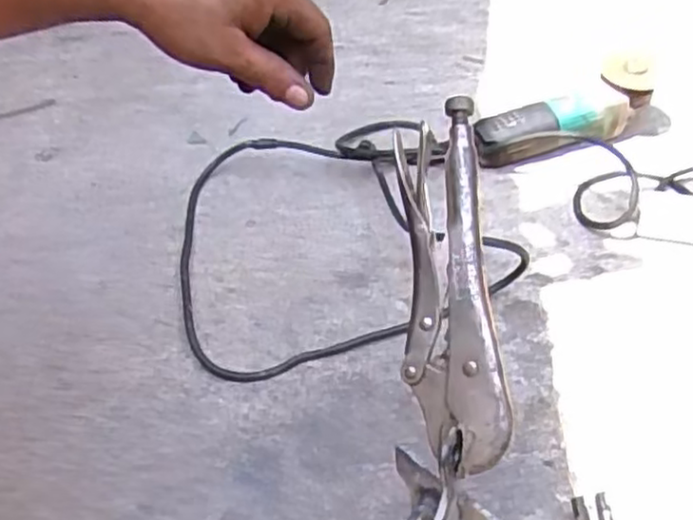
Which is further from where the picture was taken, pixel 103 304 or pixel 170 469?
pixel 103 304

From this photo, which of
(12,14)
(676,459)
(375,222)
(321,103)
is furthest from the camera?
(321,103)

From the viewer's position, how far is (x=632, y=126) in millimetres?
1005

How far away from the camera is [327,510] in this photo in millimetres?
603

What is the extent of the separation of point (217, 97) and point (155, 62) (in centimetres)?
14.0

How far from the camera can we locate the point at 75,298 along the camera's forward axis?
76.3 centimetres

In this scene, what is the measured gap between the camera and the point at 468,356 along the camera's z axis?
0.422 metres

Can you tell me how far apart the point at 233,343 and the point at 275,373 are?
0.054 metres

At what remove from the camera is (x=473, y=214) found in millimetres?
433

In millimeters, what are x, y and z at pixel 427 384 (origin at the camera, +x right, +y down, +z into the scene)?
(49, 74, 435)

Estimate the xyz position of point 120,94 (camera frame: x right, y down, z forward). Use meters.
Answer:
(-0.306, -0.226, 1.024)

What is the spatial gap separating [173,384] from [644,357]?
1.485 feet

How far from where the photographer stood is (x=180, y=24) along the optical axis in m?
0.428

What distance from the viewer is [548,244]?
83.1 centimetres

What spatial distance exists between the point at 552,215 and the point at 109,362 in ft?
1.715

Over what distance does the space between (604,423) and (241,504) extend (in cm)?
32.4

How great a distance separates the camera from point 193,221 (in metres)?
0.838

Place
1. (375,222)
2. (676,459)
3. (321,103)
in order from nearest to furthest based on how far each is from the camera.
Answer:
(676,459) → (375,222) → (321,103)

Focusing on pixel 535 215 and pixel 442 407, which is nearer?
pixel 442 407

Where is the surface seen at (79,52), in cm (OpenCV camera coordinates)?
(-39.4, -30.8, 112.0)

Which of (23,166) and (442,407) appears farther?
(23,166)

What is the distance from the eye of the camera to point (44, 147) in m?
0.945

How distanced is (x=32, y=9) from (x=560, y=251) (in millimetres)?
595
